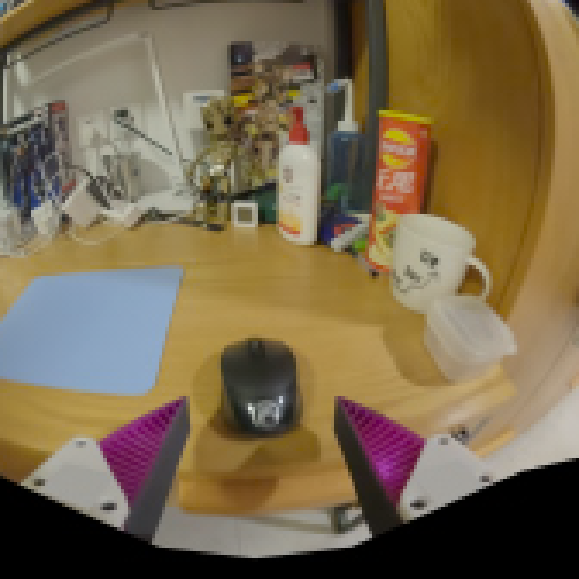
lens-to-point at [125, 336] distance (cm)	27.3
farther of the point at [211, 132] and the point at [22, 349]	point at [211, 132]
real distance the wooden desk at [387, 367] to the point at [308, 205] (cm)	25.2
